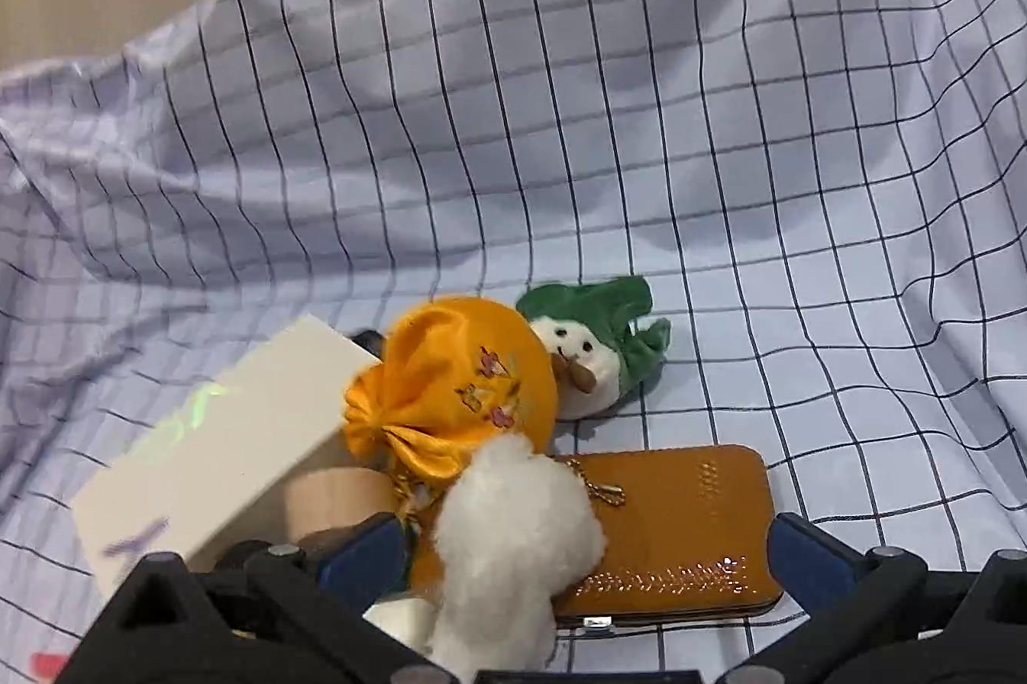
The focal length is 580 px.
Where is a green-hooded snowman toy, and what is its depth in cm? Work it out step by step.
Position in the image: (599, 359)
Endpoints: (581, 285), (624, 395)
Apparent span = √((624 - 581)² + (395 - 285)²) = 118 px
Physical span ≈ 5.9 cm
Depth = focal length · physical span / apparent span = 580 · 5.9 / 118 = 29.0 cm
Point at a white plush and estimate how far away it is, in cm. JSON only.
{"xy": [519, 531], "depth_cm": 16.9}
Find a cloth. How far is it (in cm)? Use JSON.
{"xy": [875, 125], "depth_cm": 32.2}
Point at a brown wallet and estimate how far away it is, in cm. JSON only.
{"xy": [689, 535], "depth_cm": 22.1}
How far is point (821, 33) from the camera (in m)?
0.291
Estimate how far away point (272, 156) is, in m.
0.343
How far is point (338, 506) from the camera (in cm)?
20.0
